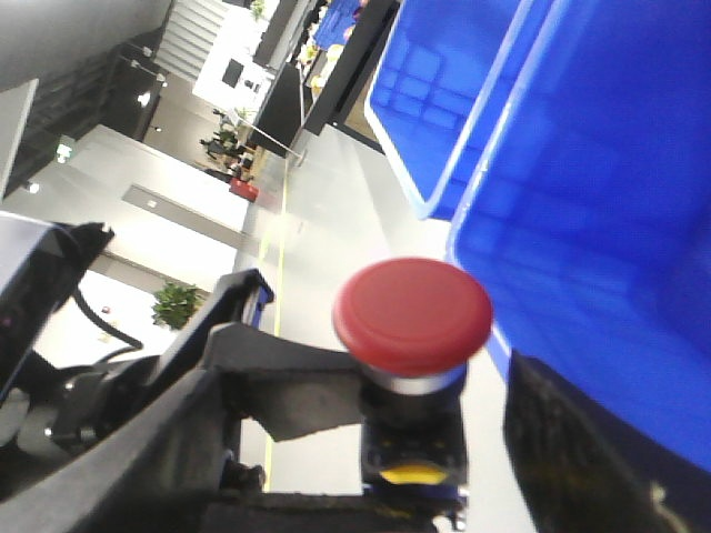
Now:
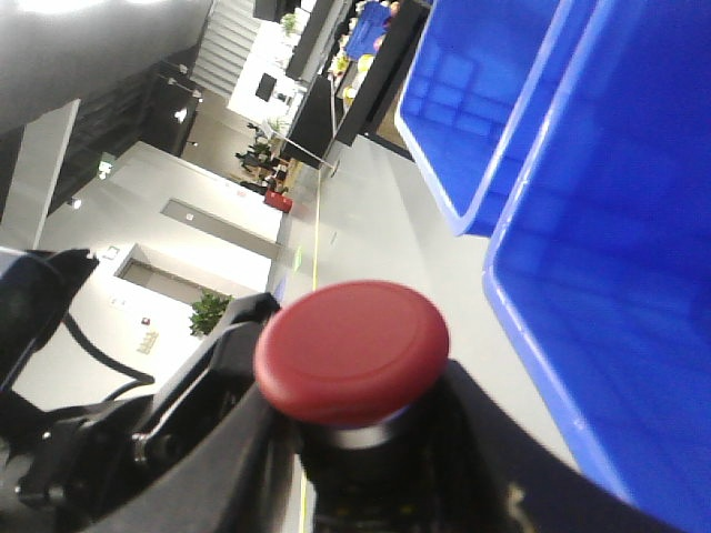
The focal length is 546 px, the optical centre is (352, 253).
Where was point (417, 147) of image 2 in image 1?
[385, 136]
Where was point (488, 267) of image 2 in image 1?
[449, 247]
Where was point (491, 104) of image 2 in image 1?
[456, 98]
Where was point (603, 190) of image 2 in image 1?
[553, 178]
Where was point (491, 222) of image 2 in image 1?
[453, 207]
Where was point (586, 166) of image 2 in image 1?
[538, 155]
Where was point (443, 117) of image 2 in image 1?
[411, 108]
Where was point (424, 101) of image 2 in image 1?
[393, 92]
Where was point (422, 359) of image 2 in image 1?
moved
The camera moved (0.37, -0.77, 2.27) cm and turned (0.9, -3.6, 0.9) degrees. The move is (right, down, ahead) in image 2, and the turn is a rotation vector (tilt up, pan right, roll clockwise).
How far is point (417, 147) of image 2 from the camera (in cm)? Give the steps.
Same point in image 1: (385, 136)
Lens distortion: small
Without the rotation = (385, 136) rotated by (-0.9, 3.6, -0.9) degrees = (418, 144)
Shift in y = 144 - 147 = -3 px, too small to triangulate
Estimated depth ≈ 60.8 cm
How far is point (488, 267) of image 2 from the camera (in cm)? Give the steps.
Same point in image 1: (449, 247)
Lens distortion: small
Without the rotation = (449, 247) rotated by (-0.9, 3.6, -0.9) degrees = (485, 254)
Shift in y = 254 - 267 = -13 px
Pixels from centre = 254 - 253 = 1 px
Depth = (focal length * move down - pixels from centre * move ahead) / shift = (546 * (-0.77) - 1 * 2.27) / (-13) = (-420.42 - 2.27) / (-13) = -422.69 / (-13) = 32.5 cm
